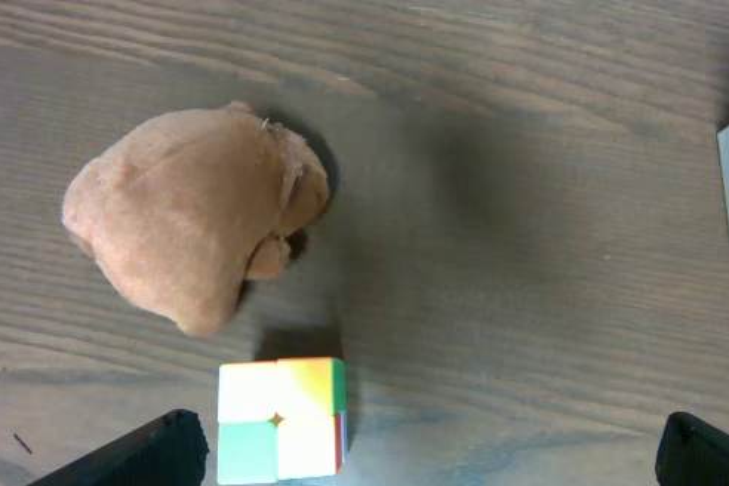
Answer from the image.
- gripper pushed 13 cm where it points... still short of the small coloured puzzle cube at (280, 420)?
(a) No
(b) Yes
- (a) No
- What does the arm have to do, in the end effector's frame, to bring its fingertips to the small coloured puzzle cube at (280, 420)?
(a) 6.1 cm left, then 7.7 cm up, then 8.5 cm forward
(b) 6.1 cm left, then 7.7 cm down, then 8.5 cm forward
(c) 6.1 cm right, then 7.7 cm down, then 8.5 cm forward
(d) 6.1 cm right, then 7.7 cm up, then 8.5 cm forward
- (b) 6.1 cm left, then 7.7 cm down, then 8.5 cm forward
